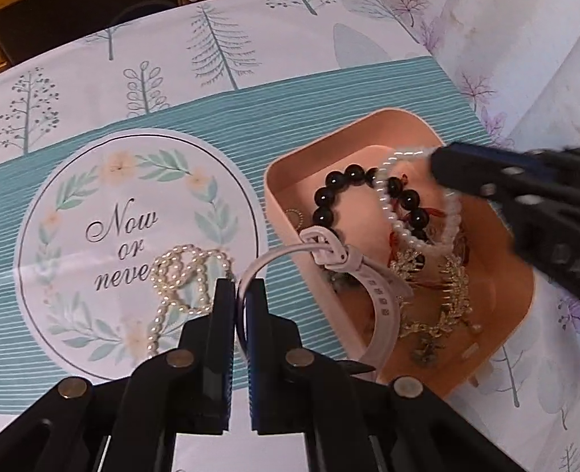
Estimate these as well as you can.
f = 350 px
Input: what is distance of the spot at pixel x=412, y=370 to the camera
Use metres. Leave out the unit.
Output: 0.216
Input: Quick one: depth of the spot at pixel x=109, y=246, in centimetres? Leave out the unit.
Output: 23.3
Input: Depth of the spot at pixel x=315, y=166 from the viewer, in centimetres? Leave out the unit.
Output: 24.9
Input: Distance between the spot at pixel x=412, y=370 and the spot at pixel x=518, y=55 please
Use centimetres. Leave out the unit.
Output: 40.7
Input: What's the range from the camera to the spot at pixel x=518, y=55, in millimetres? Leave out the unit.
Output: 345
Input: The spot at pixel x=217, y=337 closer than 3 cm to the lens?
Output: No
